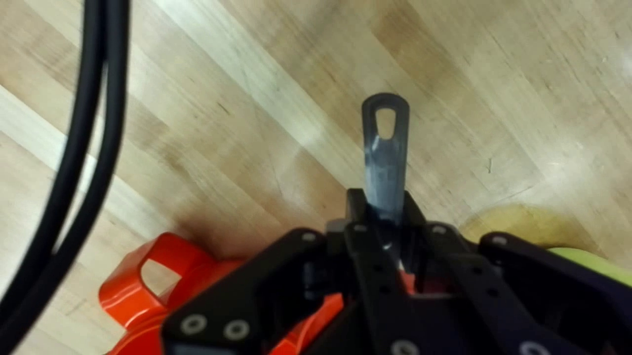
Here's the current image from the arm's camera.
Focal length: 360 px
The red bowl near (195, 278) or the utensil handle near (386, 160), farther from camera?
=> red bowl
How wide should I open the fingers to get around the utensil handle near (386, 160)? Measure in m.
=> 0.017
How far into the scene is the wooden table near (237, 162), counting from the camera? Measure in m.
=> 0.244
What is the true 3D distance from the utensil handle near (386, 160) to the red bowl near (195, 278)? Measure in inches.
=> 6.6
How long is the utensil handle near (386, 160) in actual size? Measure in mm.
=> 53
